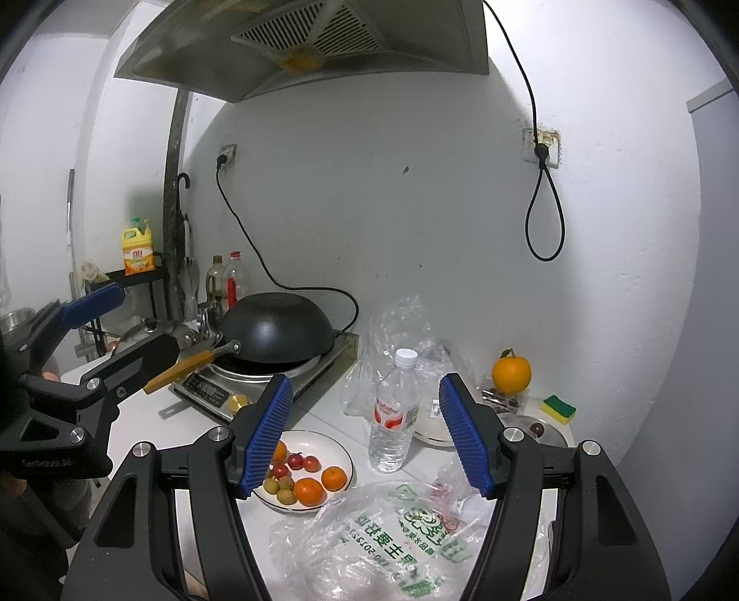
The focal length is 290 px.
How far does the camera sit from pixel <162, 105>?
79.7 cm
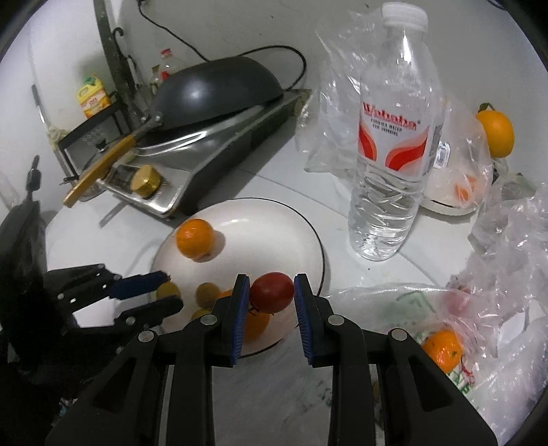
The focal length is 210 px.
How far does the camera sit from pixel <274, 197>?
29.1 cm
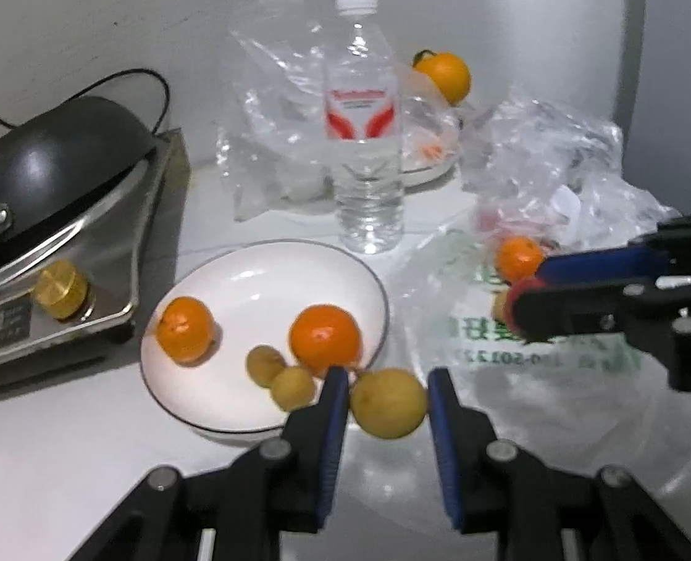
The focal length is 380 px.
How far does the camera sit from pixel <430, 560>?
14.5 cm
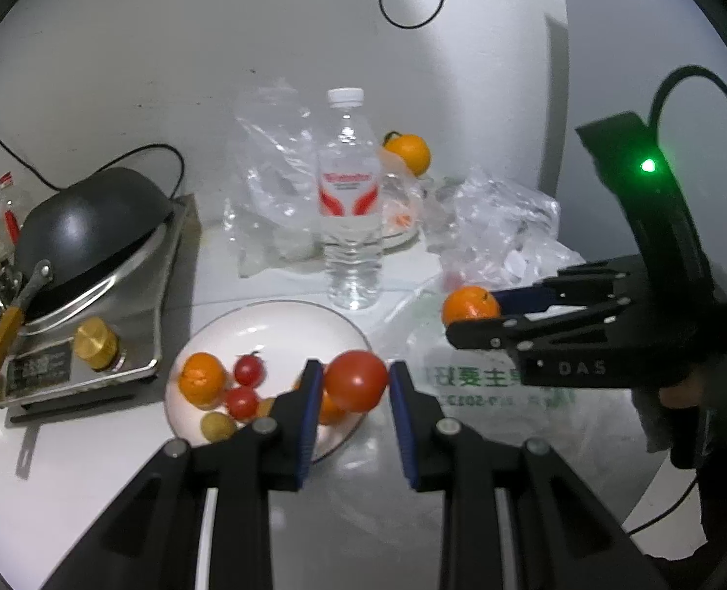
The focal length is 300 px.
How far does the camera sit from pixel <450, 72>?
53.1 cm
